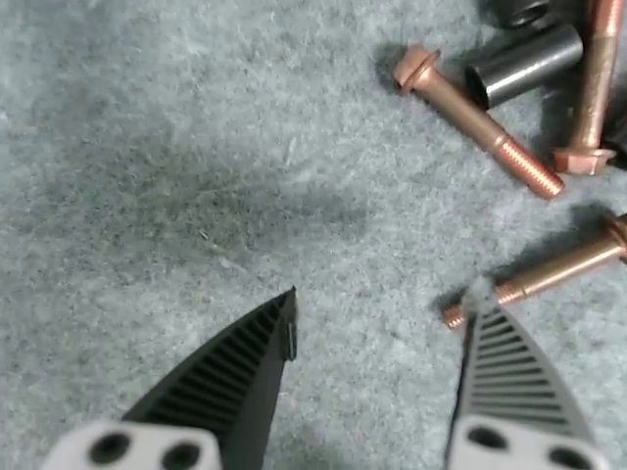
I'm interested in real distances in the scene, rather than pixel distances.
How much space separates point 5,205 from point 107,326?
0.235 ft

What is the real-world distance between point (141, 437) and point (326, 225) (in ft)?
0.384

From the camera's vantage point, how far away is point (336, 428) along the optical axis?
0.182 metres

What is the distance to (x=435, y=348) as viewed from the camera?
0.176 meters

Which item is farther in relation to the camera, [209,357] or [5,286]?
[5,286]

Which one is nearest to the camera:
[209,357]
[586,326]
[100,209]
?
[209,357]

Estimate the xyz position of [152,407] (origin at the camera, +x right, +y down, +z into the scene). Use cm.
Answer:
(-3.0, 3.2, 8.3)

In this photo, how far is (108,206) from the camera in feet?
0.627

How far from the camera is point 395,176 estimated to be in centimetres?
17.6

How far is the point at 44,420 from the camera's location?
19.8 cm

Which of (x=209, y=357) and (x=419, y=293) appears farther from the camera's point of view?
(x=419, y=293)

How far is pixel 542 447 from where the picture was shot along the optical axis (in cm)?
6.9

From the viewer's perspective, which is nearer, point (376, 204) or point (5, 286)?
point (376, 204)

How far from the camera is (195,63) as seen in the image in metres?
0.184

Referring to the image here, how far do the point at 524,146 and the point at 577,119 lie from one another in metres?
0.019

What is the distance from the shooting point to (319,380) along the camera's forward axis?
0.182 metres

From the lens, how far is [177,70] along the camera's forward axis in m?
0.185

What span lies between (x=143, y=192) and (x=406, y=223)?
11.1cm

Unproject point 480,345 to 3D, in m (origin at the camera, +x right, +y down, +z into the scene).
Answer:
(0.037, 0.024, 0.098)

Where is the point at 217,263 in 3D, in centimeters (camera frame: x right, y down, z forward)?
(-4.1, 1.2, 18.5)

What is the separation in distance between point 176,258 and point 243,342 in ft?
0.295

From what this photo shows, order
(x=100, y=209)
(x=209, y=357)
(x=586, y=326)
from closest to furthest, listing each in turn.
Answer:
1. (x=209, y=357)
2. (x=586, y=326)
3. (x=100, y=209)

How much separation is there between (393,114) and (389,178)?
1.00 inches
